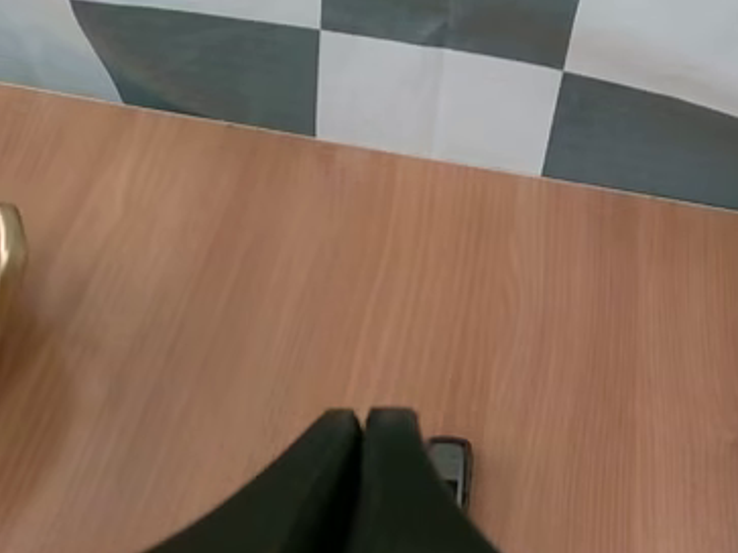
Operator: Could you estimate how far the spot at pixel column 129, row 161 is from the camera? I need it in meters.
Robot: approx. 0.532 m
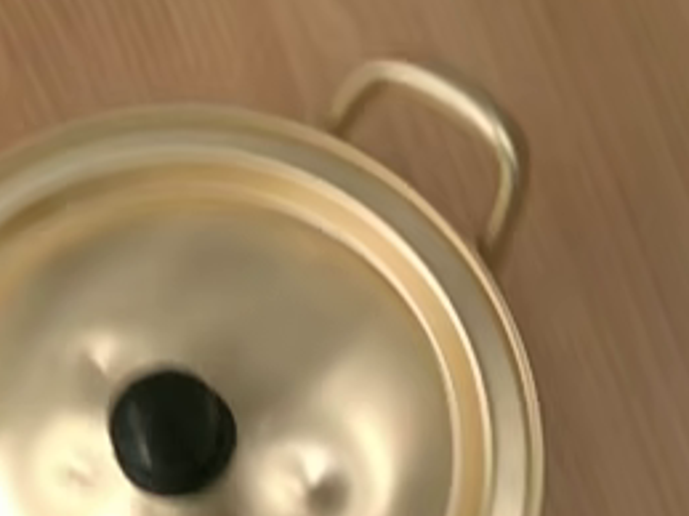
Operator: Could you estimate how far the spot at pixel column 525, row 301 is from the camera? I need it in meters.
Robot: approx. 0.324 m
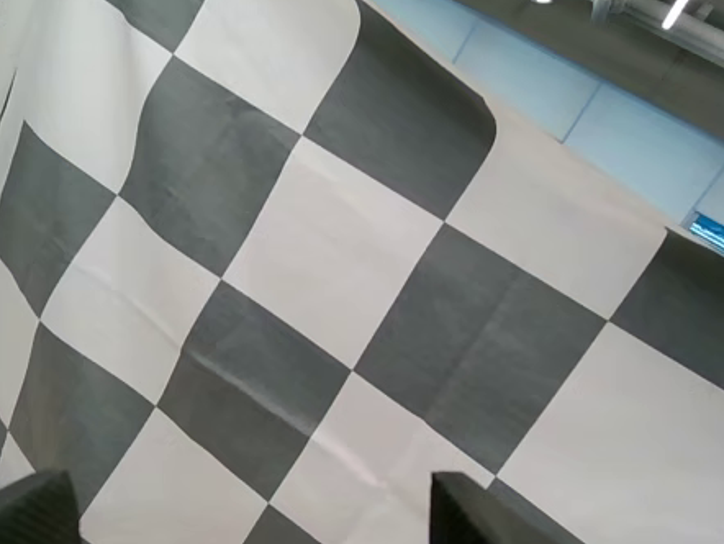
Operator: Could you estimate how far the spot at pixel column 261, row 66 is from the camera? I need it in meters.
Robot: approx. 0.603 m
